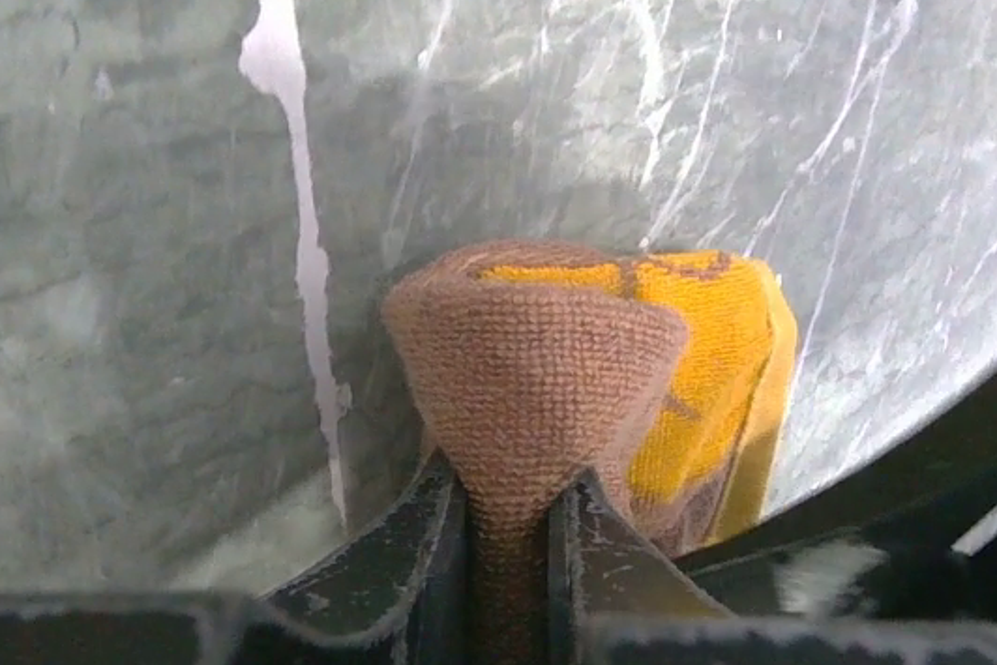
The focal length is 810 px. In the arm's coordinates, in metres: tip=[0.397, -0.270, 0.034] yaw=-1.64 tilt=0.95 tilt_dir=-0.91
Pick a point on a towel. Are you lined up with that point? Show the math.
Towel: pixel (600, 362)
Where the gripper would land if lowered straight down: (430, 413)
Error right in the image ≈ -0.002 m
Error up in the image ≈ 0.023 m
Image right, in the arm's axes = (cos(yaw), sin(yaw)) = (cos(-1.64), sin(-1.64)) = (-0.069, -0.998)
Image up, in the arm's axes = (-sin(yaw), cos(yaw)) = (0.998, -0.069)
Move = error right · image right + error up · image up = -0.002 · (-0.069, -0.998) + 0.023 · (0.998, -0.069) = (0.023, 0.000) m
Target = tip + move = (0.397, -0.270) + (0.023, 0.000) = (0.420, -0.270) m
Distance to move = √(0.023² + 0.000²) = 0.023 m
Lined up (within 0.02 m)? 0.023 ≥ 0.02, so no
